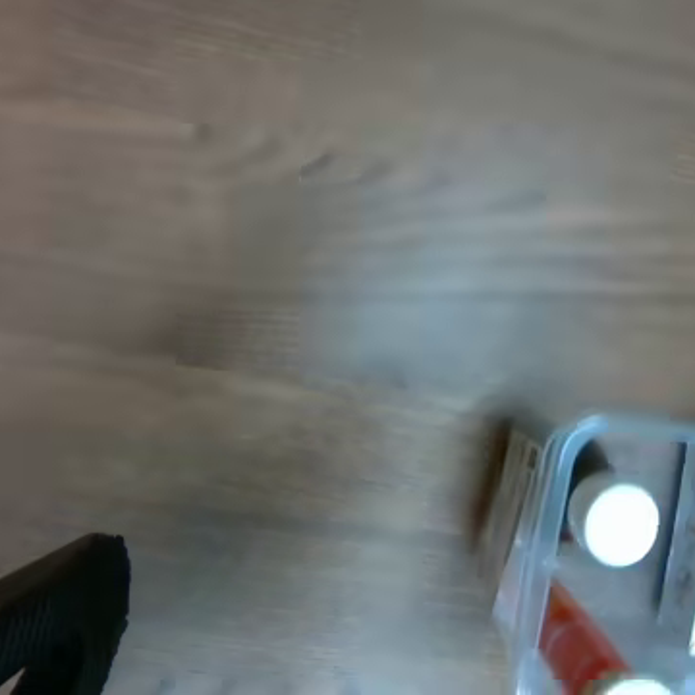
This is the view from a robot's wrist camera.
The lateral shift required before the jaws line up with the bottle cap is 73 mm to the right.
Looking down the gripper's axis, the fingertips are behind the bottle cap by 112 mm.
